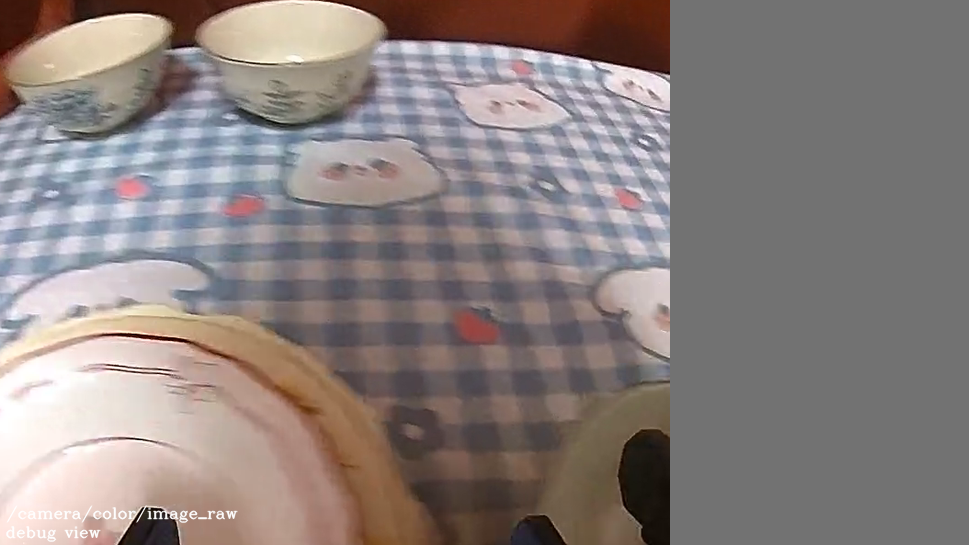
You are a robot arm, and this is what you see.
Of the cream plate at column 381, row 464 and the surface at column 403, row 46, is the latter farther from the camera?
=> yes
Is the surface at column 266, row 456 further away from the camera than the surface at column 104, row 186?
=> no
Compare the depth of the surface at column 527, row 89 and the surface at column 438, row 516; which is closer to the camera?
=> the surface at column 438, row 516
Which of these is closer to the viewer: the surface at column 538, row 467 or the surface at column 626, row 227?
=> the surface at column 538, row 467
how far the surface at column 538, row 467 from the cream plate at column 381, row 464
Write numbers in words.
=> nine centimetres
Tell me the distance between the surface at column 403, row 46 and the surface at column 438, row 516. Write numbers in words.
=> forty-three centimetres
